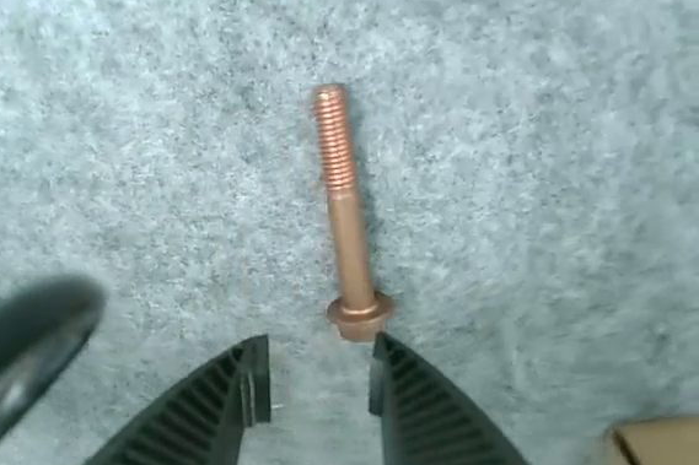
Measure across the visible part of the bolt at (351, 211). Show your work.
Real span ≈ 7.7 cm
Endpoints: (342, 86), (362, 341)
Apparent span = √((362 - 342)² + (341 - 86)²) = 256 px
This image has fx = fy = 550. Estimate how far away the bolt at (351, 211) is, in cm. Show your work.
Depth = focal length · real span / apparent span = 550 · 7.7 / 256 = 16.5 cm
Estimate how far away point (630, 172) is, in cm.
15.4
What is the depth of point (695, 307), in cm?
17.0
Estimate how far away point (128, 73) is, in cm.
15.4
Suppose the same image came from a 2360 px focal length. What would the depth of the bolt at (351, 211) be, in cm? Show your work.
Depth = focal length · real span / apparent span = 2360 · 7.7 / 256 = 71.0 cm
